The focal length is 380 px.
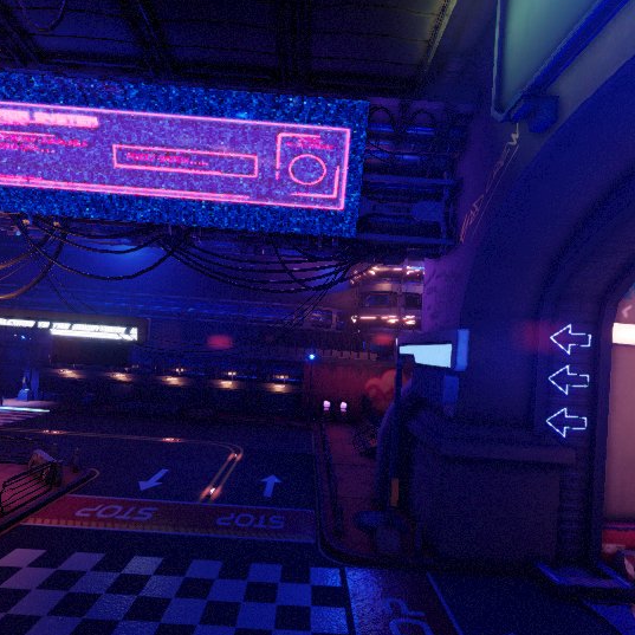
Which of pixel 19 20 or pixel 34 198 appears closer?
pixel 19 20

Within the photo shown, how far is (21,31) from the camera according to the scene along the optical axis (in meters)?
11.9

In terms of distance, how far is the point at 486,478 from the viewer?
1223 cm

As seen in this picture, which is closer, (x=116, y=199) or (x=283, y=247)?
(x=116, y=199)

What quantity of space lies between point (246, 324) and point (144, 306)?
9299 mm

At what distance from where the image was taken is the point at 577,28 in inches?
281

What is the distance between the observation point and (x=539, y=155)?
9.46 metres

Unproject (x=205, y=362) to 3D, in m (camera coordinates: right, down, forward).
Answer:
(-10.81, 4.44, 35.98)

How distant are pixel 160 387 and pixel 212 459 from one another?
56.6ft

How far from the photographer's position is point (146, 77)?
12.9 meters

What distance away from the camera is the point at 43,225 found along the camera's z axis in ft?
51.1

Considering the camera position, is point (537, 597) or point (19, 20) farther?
point (19, 20)

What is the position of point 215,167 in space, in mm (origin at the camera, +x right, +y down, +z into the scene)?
(-3501, -5092, 13293)

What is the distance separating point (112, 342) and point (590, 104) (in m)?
13.9

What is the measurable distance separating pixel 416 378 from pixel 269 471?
1306 cm

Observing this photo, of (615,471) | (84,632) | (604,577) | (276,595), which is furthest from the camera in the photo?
(615,471)

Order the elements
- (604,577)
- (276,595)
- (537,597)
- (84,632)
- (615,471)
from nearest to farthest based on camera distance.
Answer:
(84,632) → (276,595) → (537,597) → (604,577) → (615,471)

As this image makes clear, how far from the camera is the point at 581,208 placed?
10.9 m

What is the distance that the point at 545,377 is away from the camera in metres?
12.7

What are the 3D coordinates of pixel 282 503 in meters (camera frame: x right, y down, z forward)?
(-1.56, 8.17, 16.05)

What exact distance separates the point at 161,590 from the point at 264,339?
92.3 feet

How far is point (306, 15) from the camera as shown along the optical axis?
1089 centimetres

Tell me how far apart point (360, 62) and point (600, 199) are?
8097 mm
